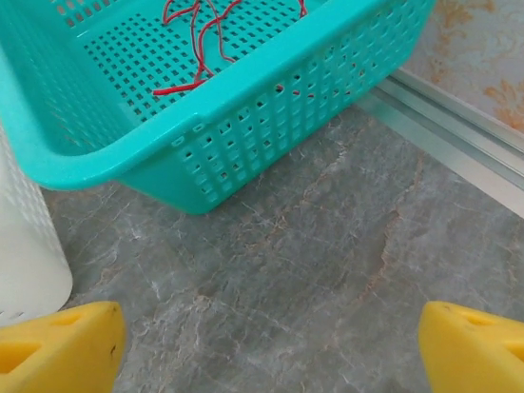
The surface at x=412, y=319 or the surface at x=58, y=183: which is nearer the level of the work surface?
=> The surface at x=412, y=319.
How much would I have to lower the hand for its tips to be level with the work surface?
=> 3.8 inches.
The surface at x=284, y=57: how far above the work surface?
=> 4.1 inches.
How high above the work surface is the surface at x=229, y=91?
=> 4.1 inches.
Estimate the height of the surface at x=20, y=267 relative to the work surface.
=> 2.3 inches.
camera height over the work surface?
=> 7.6 inches.
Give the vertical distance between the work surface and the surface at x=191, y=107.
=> 4.1 inches.
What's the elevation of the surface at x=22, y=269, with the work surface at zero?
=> 2.2 inches.
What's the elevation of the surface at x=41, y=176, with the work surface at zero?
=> 4.1 inches.
